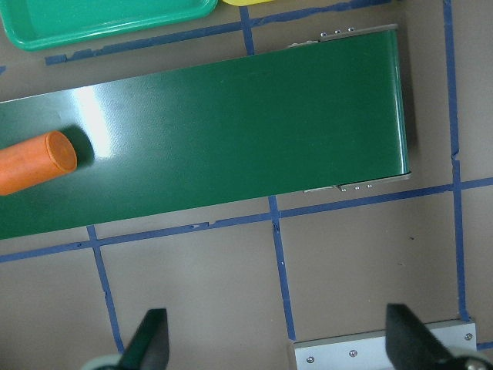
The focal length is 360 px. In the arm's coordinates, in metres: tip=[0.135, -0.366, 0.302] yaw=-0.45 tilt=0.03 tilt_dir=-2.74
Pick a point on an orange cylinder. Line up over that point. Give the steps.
Orange cylinder: at (45, 157)
Going straight down, the gripper lands at: (262, 198)
Offset right in the picture ≈ -0.221 m
Offset up in the picture ≈ 0.063 m
Picture right, in the arm's axes = (cos(yaw), sin(yaw)) = (cos(-0.45), sin(-0.45)) = (0.900, -0.435)
Picture up, in the arm's axes = (-sin(yaw), cos(yaw)) = (0.435, 0.900)
Move = offset right × picture right + offset up × picture up = -0.221 × (0.900, -0.435) + 0.063 × (0.435, 0.900) = (-0.171, 0.153) m
Target = tip + move = (0.135, -0.366) + (-0.171, 0.153) = (-0.036, -0.213) m
Distance to move = √((-0.171)² + 0.153²) = 0.229 m
Lined up to begin with (within 0.02 m)? 0.229 ≥ 0.02, so no
